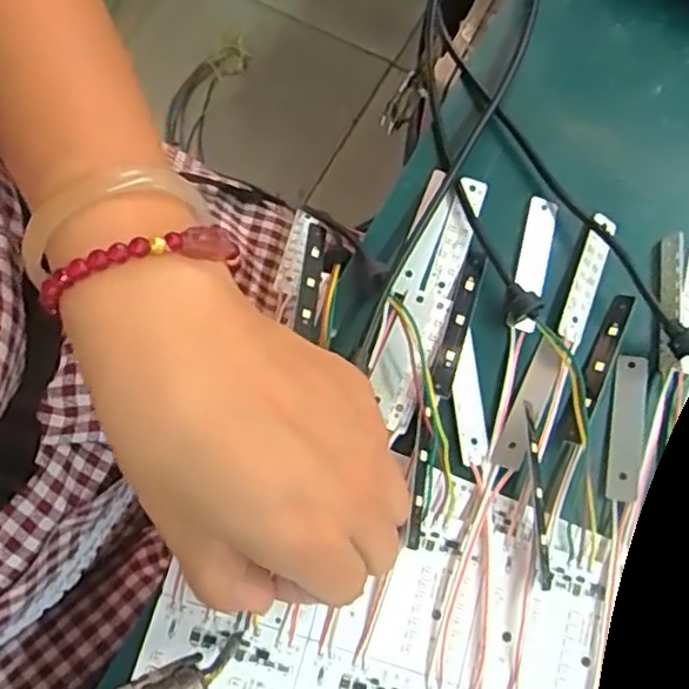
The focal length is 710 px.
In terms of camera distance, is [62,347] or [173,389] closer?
[173,389]

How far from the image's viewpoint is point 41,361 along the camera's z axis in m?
0.326

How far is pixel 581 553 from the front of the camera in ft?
0.895

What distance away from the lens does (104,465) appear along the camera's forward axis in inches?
13.36

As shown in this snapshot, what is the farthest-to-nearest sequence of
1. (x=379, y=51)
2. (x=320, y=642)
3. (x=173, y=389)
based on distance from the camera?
(x=379, y=51)
(x=320, y=642)
(x=173, y=389)

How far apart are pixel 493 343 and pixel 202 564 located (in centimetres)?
14.6

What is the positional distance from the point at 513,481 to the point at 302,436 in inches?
4.22

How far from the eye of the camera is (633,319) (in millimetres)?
301

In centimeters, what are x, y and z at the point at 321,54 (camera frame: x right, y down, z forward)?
(-3.7, -46.7, 114.6)

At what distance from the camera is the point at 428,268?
0.301 m

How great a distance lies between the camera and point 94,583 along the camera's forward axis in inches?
14.81

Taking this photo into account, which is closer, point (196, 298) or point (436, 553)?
point (196, 298)

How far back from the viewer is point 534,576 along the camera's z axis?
0.268 metres

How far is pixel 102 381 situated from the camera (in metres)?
0.205

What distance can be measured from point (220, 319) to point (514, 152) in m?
0.169

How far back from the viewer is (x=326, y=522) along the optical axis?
0.209 metres

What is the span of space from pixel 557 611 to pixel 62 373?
235mm

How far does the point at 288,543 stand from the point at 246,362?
5.4 centimetres

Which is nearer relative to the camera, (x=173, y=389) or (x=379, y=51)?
(x=173, y=389)

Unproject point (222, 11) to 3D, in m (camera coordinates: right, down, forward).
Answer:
(-0.204, -0.559, 1.193)

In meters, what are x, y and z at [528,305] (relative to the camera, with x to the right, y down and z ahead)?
(0.074, -0.016, 0.285)

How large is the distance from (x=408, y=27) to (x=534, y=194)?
0.914 metres

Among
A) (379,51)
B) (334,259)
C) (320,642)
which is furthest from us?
(379,51)
